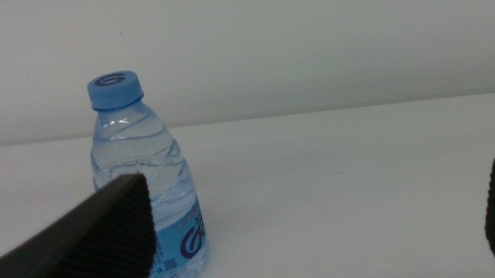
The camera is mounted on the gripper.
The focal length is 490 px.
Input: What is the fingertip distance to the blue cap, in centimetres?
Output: About 24.6 cm
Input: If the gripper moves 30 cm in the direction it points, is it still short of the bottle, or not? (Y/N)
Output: N
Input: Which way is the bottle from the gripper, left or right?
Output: Left
